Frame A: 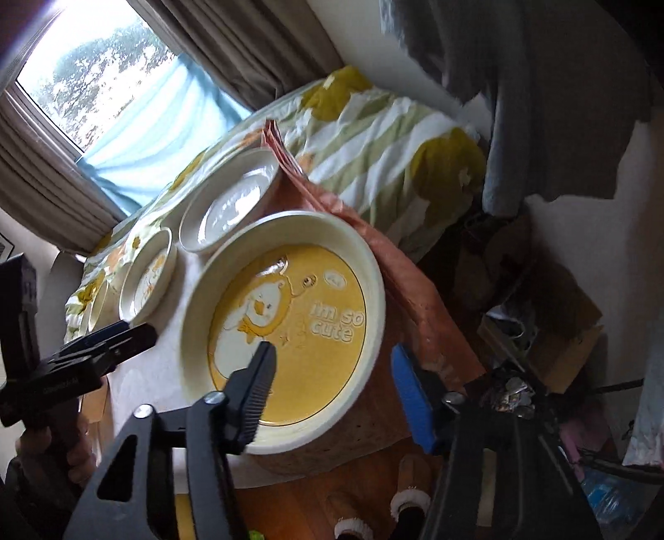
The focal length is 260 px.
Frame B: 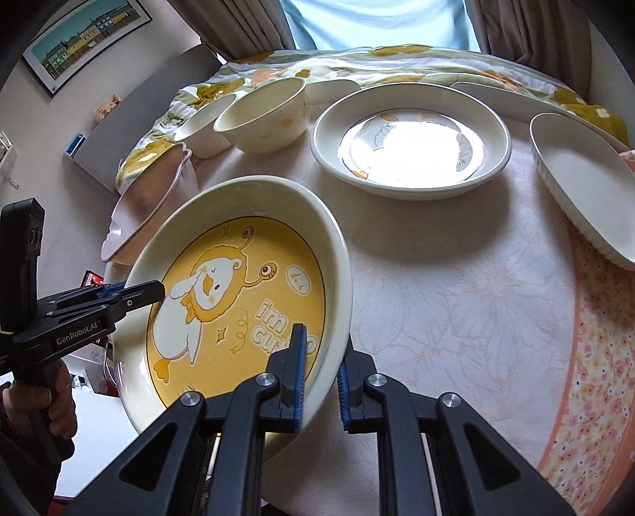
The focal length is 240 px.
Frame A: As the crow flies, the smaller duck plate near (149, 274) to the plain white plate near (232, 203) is 213 millimetres.
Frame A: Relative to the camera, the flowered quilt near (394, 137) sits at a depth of 515 millimetres.
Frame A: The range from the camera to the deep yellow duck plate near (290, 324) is 199 millimetres.
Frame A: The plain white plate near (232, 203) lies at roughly 341 millimetres from the camera.
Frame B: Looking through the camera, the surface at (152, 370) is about 149 millimetres away.
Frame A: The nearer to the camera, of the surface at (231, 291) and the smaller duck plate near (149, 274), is the surface at (231, 291).
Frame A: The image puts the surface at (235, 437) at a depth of 61 millimetres.
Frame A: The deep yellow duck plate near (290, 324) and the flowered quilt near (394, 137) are 520 millimetres apart.
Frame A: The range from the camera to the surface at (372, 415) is 151 millimetres.
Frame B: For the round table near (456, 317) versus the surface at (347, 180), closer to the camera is the round table near (456, 317).
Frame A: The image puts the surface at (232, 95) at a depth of 1059 millimetres.
